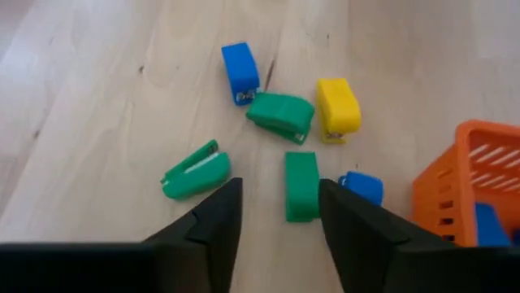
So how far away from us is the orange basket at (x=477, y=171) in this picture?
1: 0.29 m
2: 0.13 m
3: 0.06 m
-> 2
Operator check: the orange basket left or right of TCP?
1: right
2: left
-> 1
